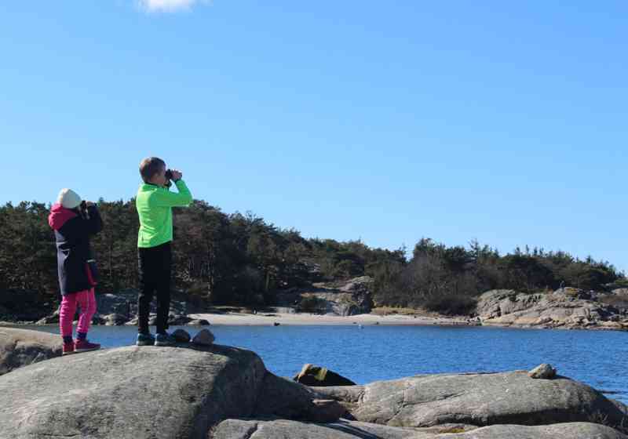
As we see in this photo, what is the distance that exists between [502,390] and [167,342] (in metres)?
4.88

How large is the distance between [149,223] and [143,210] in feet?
0.67

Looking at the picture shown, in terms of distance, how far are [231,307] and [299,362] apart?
39.3m

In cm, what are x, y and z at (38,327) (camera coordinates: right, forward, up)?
(-2077, 5891, -813)

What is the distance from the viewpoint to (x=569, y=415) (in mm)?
11125

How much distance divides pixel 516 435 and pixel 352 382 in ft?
17.5

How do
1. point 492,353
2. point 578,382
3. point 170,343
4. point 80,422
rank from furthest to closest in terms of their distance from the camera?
1. point 492,353
2. point 578,382
3. point 170,343
4. point 80,422

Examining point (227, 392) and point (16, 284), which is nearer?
point (227, 392)

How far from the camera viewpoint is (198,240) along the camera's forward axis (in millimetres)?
75875

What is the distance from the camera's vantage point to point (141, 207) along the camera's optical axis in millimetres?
10445

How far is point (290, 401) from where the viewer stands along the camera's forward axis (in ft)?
34.9

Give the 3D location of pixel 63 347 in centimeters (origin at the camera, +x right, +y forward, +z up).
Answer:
(-354, 1107, -182)

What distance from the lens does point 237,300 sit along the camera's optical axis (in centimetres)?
7762

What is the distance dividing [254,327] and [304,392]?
55.3 meters

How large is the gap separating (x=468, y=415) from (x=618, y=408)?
2.75 meters

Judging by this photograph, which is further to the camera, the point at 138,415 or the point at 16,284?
the point at 16,284

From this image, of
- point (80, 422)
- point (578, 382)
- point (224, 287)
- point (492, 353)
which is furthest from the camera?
point (224, 287)

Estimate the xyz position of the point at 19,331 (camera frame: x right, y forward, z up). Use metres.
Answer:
(-4.60, 12.20, -1.76)

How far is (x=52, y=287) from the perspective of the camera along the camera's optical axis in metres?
68.9

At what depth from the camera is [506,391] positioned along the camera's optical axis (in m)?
11.4

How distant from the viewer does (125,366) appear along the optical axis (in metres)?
9.66

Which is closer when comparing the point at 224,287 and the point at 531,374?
the point at 531,374

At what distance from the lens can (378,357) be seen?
135 ft
